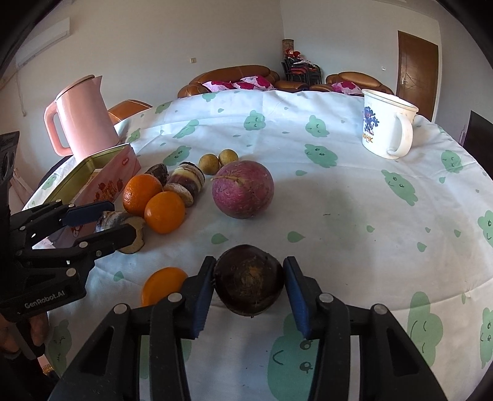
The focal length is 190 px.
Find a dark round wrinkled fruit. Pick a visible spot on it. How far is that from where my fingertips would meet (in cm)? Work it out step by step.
Where the fingertips would meet: at (250, 264), depth ≈ 12.9 cm
Dark round wrinkled fruit: at (248, 280), depth ≈ 9.7 cm
Ahead = object depth - fingertip depth = 9.7 - 12.9 = -3.2 cm
Right of the fingertips ≈ -0.1 cm
Down from the fingertips ≈ 0.0 cm
Distance = √(ahead² + right² + down²) = √((-3.2)² + (-0.1)² + 0.0²) = 3.2 cm
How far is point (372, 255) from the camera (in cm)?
12.7
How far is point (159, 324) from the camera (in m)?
0.056
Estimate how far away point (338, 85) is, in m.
2.466
